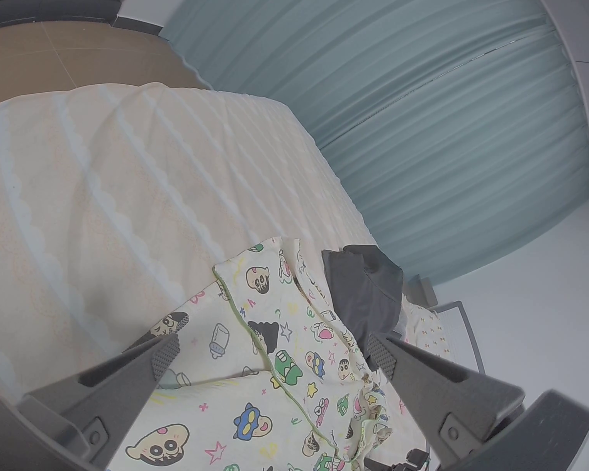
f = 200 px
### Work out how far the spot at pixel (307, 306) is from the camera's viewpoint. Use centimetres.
32.8cm

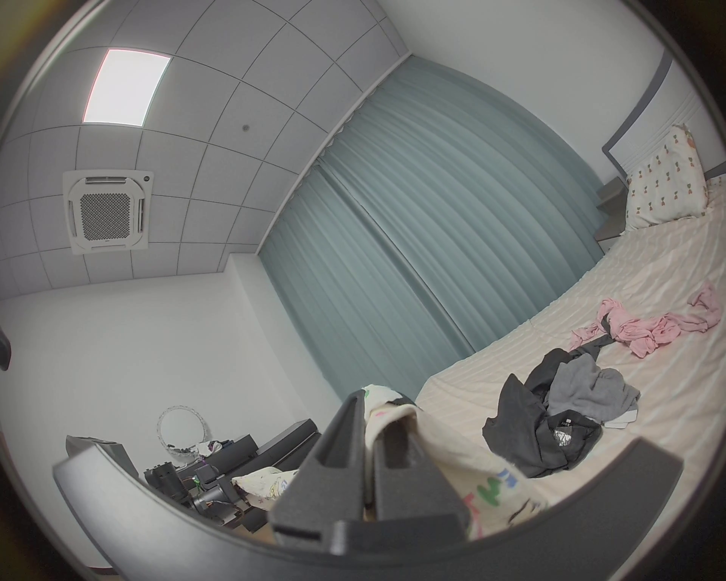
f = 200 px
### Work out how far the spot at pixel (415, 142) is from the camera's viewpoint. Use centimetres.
143.5cm

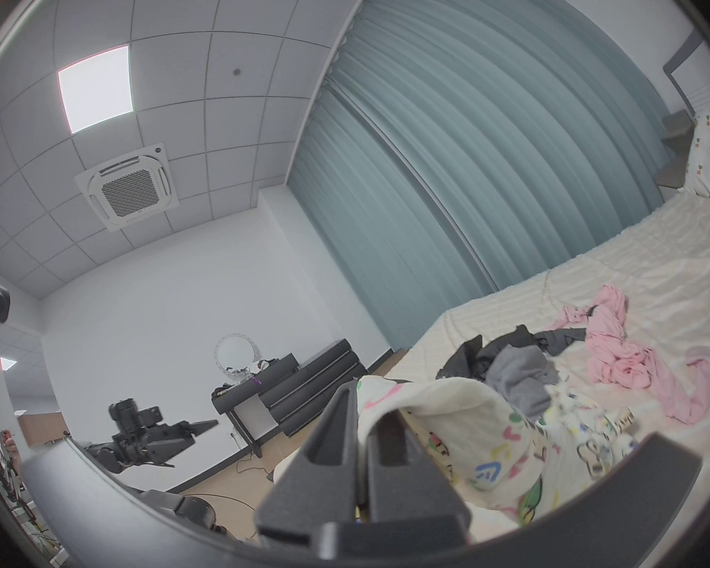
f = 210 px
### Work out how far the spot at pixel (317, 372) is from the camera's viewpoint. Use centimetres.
225.1cm

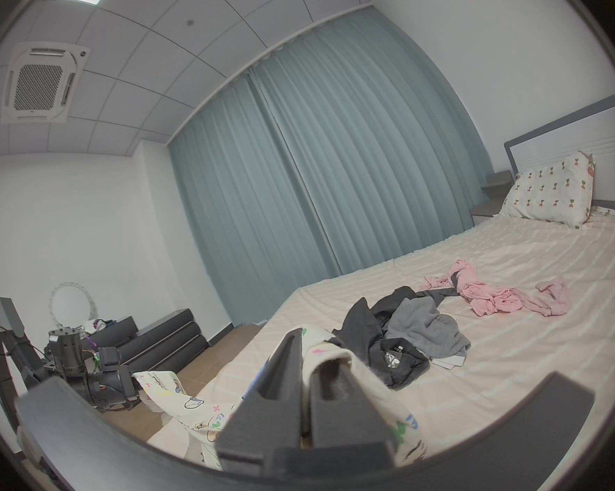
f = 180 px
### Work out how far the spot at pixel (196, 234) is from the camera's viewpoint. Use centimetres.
213.4cm

